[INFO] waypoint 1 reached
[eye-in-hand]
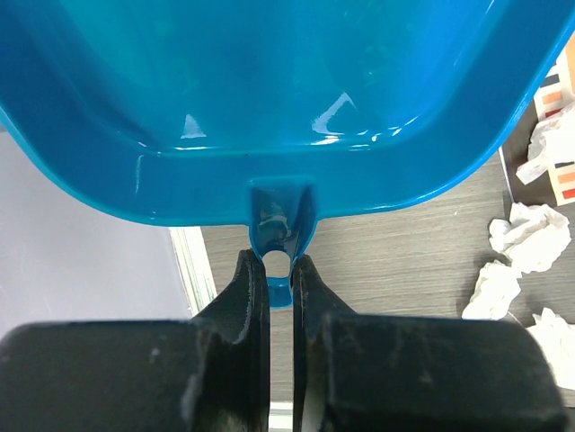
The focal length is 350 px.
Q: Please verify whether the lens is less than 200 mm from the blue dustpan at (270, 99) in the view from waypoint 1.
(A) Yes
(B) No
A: (A) Yes
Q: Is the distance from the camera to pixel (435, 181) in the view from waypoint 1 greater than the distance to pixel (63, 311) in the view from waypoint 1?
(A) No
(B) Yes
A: (A) No
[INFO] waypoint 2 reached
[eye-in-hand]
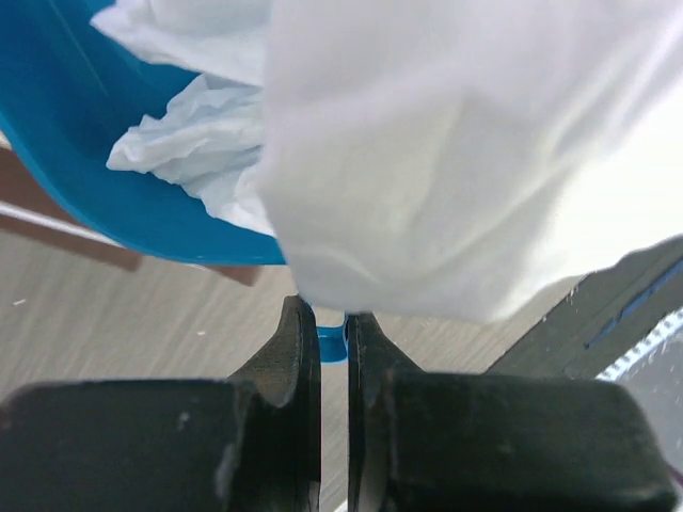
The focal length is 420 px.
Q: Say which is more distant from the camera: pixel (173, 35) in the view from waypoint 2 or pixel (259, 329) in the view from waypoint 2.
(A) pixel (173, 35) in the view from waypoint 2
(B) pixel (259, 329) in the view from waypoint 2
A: (B) pixel (259, 329) in the view from waypoint 2
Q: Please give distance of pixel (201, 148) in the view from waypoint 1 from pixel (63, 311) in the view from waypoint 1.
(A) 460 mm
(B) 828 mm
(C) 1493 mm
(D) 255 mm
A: (D) 255 mm
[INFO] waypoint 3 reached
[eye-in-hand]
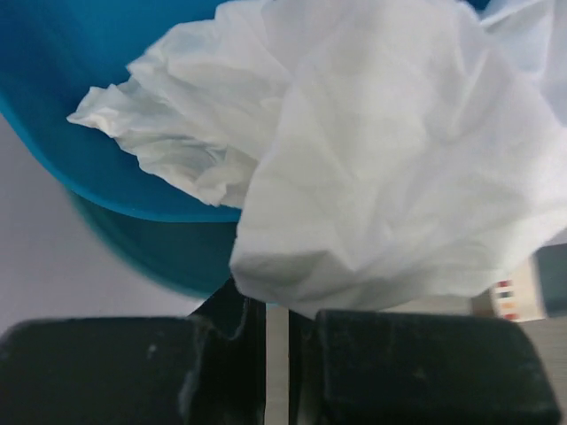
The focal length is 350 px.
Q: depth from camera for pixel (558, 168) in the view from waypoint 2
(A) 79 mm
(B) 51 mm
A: (A) 79 mm
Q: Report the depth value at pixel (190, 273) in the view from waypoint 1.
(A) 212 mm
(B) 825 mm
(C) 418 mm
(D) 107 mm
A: (C) 418 mm
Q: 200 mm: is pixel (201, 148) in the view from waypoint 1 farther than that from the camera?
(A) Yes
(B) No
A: (B) No
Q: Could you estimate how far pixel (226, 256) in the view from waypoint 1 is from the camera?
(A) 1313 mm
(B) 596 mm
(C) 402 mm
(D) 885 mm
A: (C) 402 mm
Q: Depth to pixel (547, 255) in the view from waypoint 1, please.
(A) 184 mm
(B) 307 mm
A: (B) 307 mm
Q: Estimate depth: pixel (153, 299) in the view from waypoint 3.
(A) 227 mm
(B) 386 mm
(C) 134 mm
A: (B) 386 mm
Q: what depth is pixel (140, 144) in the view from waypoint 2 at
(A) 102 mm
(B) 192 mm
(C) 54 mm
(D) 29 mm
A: (A) 102 mm
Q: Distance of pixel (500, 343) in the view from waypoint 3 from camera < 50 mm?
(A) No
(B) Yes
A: (B) Yes
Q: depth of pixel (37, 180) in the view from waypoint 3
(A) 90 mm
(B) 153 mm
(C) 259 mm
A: (C) 259 mm
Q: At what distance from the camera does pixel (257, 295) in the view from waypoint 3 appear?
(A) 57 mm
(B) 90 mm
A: (B) 90 mm
